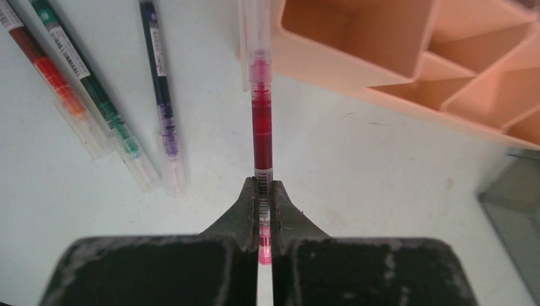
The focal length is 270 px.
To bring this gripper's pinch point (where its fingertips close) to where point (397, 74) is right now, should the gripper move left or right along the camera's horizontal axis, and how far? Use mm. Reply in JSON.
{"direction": "right", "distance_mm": 68}

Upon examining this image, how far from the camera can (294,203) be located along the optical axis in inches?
9.28

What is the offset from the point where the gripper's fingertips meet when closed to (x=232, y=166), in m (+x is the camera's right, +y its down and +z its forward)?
(-0.029, -0.008, 0.063)

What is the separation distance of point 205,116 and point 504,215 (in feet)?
1.051

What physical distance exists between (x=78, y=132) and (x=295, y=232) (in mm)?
163

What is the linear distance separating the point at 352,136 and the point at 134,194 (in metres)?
0.182

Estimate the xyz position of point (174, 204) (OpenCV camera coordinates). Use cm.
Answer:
(-7.2, 3.8, 20.3)

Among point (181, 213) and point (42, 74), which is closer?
point (42, 74)

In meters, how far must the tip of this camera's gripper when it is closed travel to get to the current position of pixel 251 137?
0.073

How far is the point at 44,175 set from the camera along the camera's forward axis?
0.570 feet

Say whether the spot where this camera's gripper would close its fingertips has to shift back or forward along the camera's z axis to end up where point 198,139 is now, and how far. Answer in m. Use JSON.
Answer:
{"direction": "forward", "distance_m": 0.052}

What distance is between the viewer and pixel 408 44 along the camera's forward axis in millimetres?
155

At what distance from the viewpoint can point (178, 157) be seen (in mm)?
194

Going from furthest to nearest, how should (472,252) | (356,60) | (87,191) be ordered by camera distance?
(472,252) → (87,191) → (356,60)

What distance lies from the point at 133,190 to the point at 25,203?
0.063 m

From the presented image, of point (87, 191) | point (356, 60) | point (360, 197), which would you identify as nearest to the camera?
point (356, 60)

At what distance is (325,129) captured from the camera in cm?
23.4

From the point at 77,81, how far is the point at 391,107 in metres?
0.238

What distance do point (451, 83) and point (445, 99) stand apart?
1.3 centimetres

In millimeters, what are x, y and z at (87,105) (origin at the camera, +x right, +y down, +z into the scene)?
(-118, -31, 174)

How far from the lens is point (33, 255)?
17.9 cm

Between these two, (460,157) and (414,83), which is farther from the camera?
(460,157)

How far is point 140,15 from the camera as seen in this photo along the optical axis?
0.176 metres

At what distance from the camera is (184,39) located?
0.187 meters

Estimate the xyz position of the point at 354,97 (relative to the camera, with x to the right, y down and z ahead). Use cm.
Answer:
(7.2, -4.8, 23.6)

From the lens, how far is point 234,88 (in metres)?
0.203

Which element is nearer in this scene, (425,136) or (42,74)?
(42,74)
